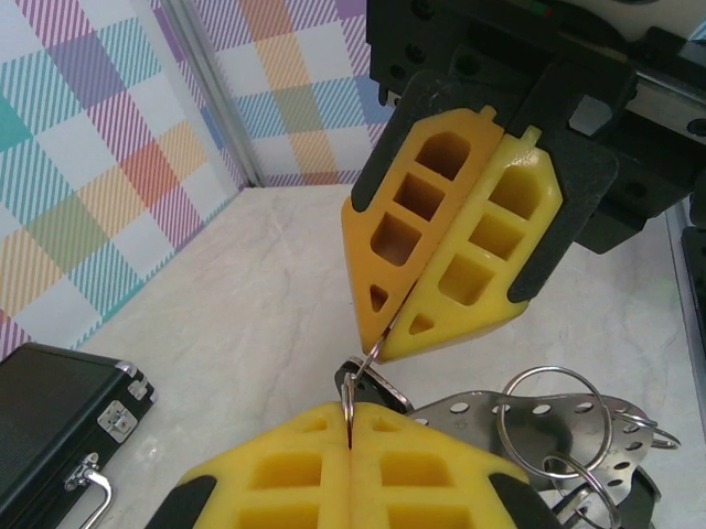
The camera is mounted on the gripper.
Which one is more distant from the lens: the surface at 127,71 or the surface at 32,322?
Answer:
the surface at 127,71
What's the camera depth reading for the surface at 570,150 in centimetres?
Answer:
roughly 9.7 cm
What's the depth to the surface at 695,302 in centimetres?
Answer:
roughly 39.0 cm
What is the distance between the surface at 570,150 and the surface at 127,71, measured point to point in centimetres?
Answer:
roughly 79.2 cm
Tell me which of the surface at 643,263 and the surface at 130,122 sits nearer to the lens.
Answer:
the surface at 643,263
